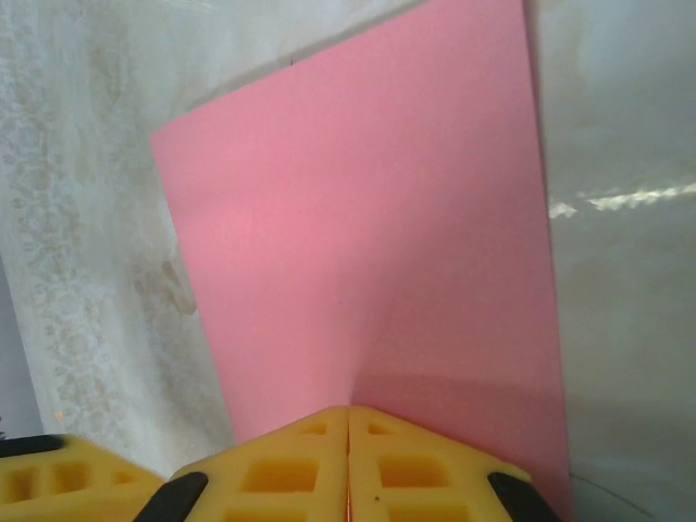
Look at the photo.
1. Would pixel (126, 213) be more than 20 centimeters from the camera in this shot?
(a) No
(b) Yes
(a)
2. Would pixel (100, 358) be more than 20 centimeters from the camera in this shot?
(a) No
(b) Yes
(b)
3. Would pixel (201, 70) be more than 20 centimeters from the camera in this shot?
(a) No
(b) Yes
(a)
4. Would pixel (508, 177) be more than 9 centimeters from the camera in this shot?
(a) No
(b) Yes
(a)
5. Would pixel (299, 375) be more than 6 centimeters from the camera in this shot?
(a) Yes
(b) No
(a)
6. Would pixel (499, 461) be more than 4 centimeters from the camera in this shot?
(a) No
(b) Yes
(b)
